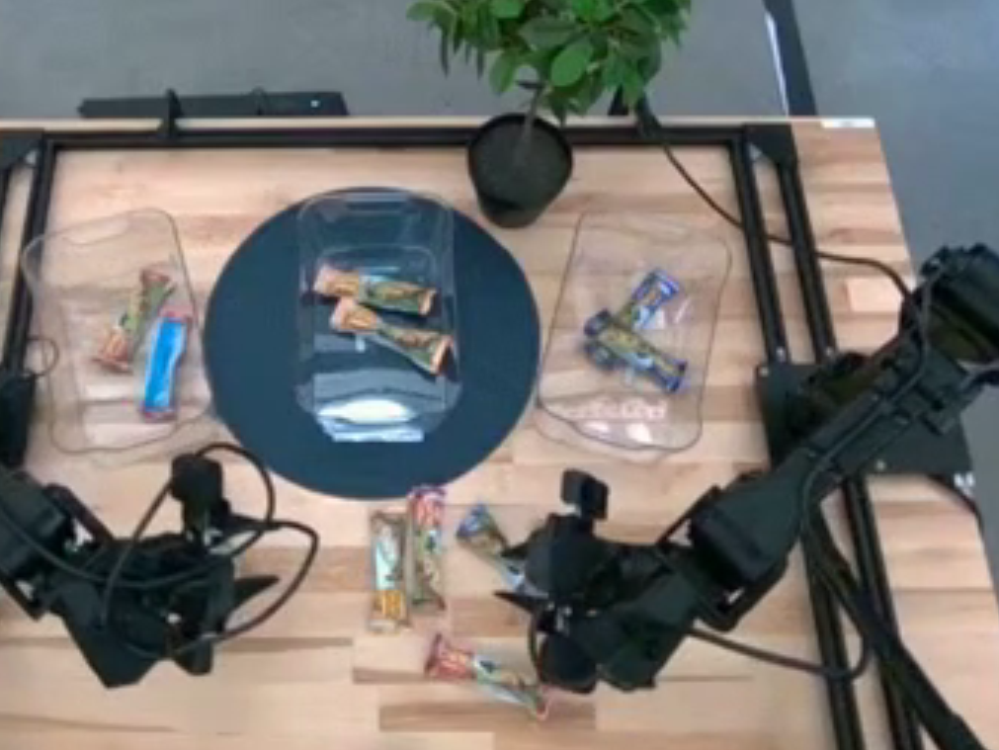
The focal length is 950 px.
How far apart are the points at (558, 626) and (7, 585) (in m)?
0.454
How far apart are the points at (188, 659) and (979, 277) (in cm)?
68.7
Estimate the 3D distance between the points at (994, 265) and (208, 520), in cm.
64.9
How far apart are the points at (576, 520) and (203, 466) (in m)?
0.335
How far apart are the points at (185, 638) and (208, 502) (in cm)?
11.8
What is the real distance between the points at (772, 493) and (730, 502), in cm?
3.0
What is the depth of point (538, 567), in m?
0.773
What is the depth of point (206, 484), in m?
0.809
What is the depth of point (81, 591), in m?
0.706
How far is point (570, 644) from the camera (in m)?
0.787
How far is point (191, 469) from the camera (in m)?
0.814
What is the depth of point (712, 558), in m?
0.717
